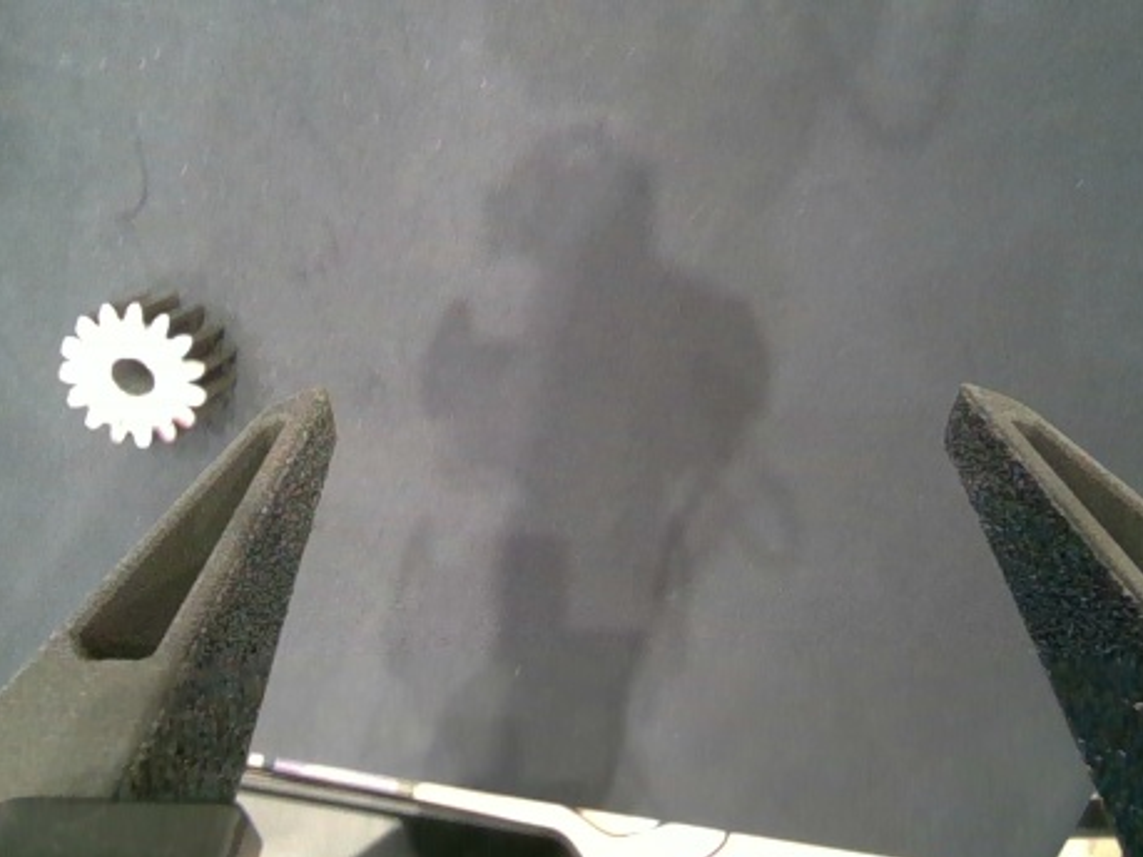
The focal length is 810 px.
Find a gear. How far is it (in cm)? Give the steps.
Pixel: (148, 359)
Edge pixels: (84, 423), (199, 309)
Size in pixels = √((199 − 84)² + (423 − 309)²) = 162 px
Physical size ≈ 5.6 cm
Depth = focal length × physical size ÷ size in pixels = 810 × 5.6 ÷ 162 = 28.0 cm
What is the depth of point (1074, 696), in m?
0.094
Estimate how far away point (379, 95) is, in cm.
27.8
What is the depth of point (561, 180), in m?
0.287
